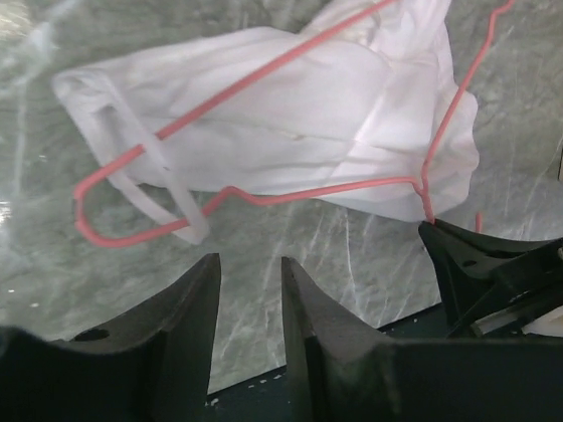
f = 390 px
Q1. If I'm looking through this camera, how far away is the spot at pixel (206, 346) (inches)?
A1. 4.4 inches.

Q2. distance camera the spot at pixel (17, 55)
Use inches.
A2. 7.5 inches.

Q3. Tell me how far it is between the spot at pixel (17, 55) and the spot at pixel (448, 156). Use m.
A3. 0.310 metres.

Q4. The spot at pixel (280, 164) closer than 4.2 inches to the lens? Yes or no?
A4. No.

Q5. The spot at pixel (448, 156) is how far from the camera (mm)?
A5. 335 millimetres.

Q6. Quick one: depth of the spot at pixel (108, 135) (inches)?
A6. 8.6 inches.

